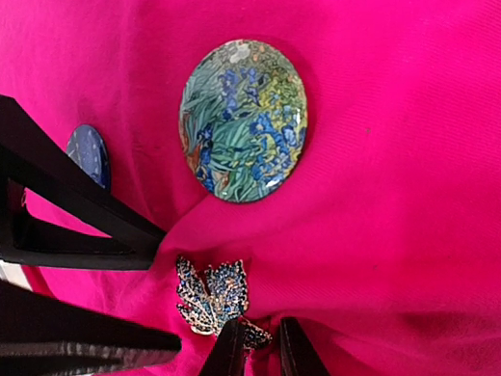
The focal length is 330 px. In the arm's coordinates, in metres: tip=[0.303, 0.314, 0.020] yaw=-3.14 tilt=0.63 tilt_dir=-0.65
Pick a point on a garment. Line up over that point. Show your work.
Garment: pixel (408, 243)
Going straight down, the gripper lands at: (257, 330)
Error right in the picture ≈ 0.042 m
Error up in the picture ≈ 0.033 m
Picture right, in the arm's axes = (cos(yaw), sin(yaw)) = (cos(-3.14), sin(-3.14)) = (-1.000, -0.002)
Picture up, in the arm's axes = (-sin(yaw), cos(yaw)) = (0.002, -1.000)
Move = error right · picture right + error up · picture up = 0.042 · (-1.000, -0.002) + 0.033 · (0.002, -1.000) = (-0.042, -0.033) m
Goal = tip + move = (0.303, 0.314) + (-0.042, -0.033) = (0.261, 0.281) m
Distance to move = √((-0.042)² + (-0.033)²) = 0.053 m
Lined up before the move (within 0.02 m)? 0.053 ≥ 0.02, so no
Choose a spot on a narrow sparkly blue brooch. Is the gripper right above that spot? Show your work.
Narrow sparkly blue brooch: pixel (205, 309)
Going straight down, the gripper lands at: (257, 330)
Error right in the picture ≈ -0.020 m
Error up in the picture ≈ 0.002 m
Picture right, in the arm's axes = (cos(yaw), sin(yaw)) = (cos(-3.14), sin(-3.14)) = (-1.000, -0.002)
Picture up, in the arm's axes = (-sin(yaw), cos(yaw)) = (0.002, -1.000)
Move = error right · picture right + error up · picture up = -0.020 · (-1.000, -0.002) + 0.002 · (0.002, -1.000) = (0.020, -0.002) m
Goal = tip + move = (0.303, 0.314) + (0.020, -0.002) = (0.323, 0.312) m
Distance to move = √(0.020² + (-0.002)²) = 0.02010 m
Lined up (within 0.02 m)? 0.02010 ≥ 0.02, so no
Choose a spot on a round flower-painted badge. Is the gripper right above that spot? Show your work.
Round flower-painted badge: pixel (244, 105)
Going straight down, the gripper lands at: (257, 330)
Error right in the picture ≈ 0.000 m
Error up in the picture ≈ 0.068 m
Picture right, in the arm's axes = (cos(yaw), sin(yaw)) = (cos(-3.14), sin(-3.14)) = (-1.000, -0.002)
Picture up, in the arm's axes = (-sin(yaw), cos(yaw)) = (0.002, -1.000)
Move = error right · picture right + error up · picture up = 0.000 · (-1.000, -0.002) + 0.068 · (0.002, -1.000) = (0.000, -0.068) m
Goal = tip + move = (0.303, 0.314) + (0.000, -0.068) = (0.303, 0.246) m
Distance to move = √(0.000² + (-0.068)²) = 0.068 m
Lined up (within 0.02 m)? 0.068 ≥ 0.02, so no
